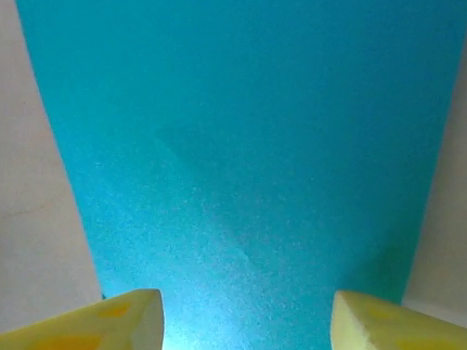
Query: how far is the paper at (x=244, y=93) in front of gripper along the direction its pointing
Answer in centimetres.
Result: 1.7 centimeters
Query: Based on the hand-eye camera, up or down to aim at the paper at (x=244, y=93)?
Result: up
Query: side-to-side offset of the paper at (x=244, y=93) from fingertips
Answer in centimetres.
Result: 0.1 centimeters left
